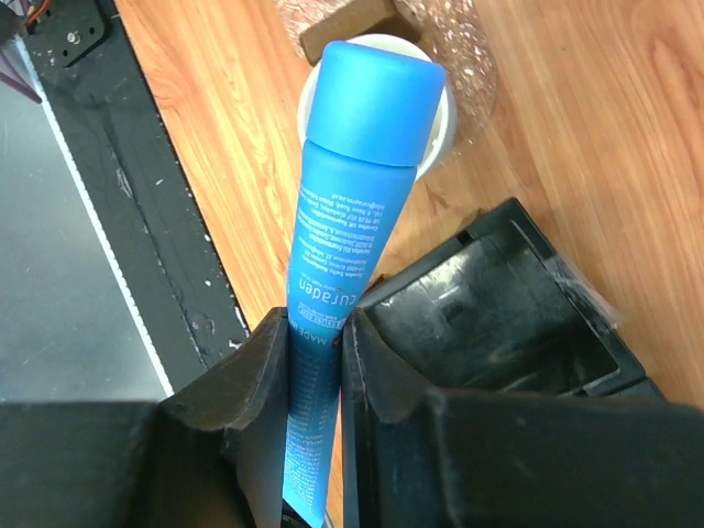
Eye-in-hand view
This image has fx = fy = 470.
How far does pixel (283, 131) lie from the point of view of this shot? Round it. 38 centimeters
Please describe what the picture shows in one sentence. A black gripper holds a blue tube with a matching cap above a wood-patterned surface on which a black plastic container, a white round container and some bubble wrap are visible.
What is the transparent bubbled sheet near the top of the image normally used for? It is normally used to cushion and protect items during packing or shipping.
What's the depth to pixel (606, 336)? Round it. 27 centimeters
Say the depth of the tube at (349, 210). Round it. 10 centimeters
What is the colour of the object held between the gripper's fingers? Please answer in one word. Blue
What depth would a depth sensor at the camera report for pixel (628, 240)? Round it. 32 centimeters
